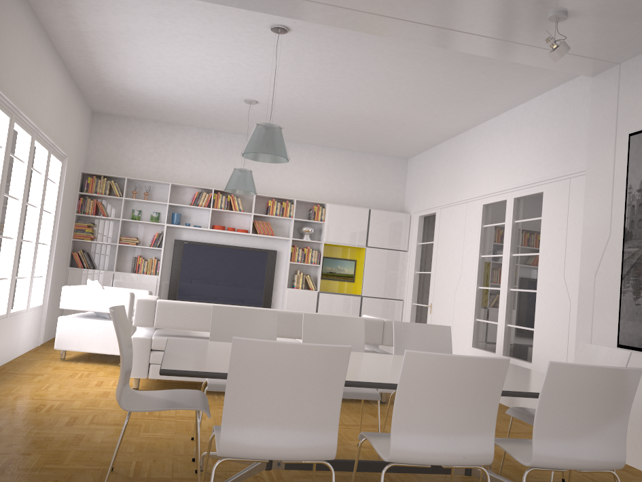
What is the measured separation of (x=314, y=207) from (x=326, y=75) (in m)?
3.47

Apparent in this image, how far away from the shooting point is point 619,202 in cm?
508

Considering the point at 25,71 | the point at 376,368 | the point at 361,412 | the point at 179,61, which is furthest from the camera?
the point at 179,61

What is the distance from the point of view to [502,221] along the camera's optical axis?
24.2ft

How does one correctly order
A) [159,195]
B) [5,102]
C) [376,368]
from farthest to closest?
[159,195]
[5,102]
[376,368]

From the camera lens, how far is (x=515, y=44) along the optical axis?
5.06 metres

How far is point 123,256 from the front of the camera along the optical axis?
9523 mm

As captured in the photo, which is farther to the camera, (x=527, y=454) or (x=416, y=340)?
(x=416, y=340)

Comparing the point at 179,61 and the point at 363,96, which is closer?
the point at 179,61

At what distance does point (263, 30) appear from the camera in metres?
5.75

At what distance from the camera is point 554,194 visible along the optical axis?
6.28m

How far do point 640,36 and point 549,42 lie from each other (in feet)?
2.87

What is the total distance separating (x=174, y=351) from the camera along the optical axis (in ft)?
10.6

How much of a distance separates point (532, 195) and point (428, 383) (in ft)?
15.9

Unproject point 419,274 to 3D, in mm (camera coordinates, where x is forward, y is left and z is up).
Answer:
(10054, -1645, -554)

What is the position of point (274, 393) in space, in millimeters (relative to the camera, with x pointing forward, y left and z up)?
(2369, 183, -595)

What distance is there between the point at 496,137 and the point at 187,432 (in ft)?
17.4

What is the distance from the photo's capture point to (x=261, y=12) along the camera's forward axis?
4.94m

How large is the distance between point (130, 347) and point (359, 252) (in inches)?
284

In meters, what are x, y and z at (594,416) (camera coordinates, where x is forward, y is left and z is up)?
(2.68, -1.22, -0.78)

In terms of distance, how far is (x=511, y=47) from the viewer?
514 centimetres

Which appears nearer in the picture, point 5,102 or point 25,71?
point 5,102

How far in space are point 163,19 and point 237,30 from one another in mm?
703
